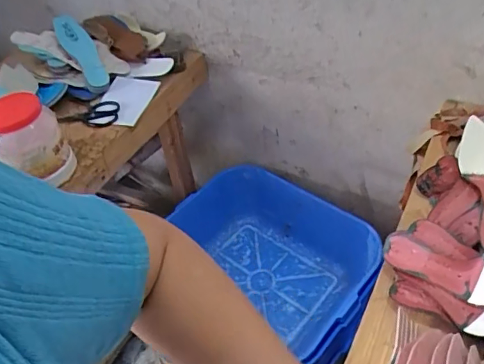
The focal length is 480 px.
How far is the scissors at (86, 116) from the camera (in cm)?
124.6
